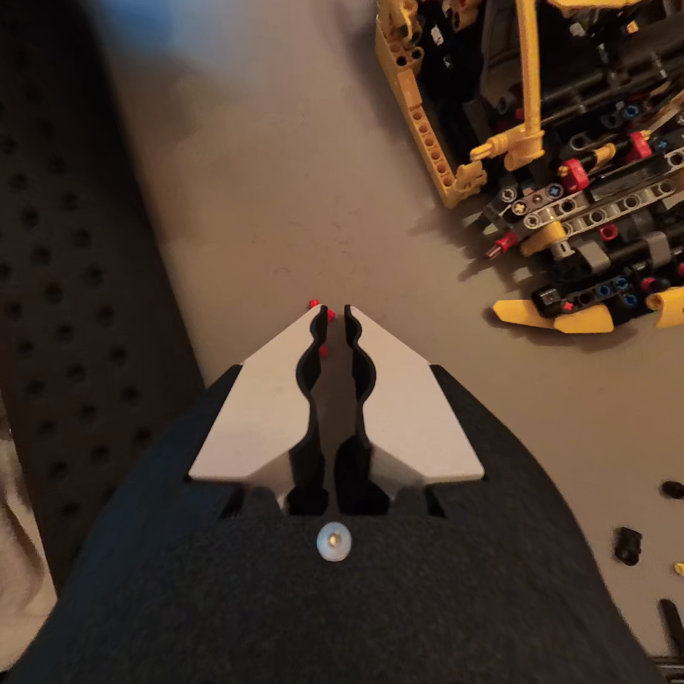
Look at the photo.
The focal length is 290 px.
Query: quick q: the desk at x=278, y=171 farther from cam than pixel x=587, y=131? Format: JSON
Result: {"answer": true}
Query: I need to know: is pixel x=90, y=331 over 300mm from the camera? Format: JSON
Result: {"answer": false}
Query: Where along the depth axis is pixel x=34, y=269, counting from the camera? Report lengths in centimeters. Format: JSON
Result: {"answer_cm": 15.0}
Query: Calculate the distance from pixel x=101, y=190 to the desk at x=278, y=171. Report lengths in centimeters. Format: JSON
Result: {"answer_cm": 9.4}
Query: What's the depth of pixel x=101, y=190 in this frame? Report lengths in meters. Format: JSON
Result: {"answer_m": 0.153}
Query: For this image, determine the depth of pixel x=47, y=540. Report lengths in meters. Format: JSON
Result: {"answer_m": 0.144}
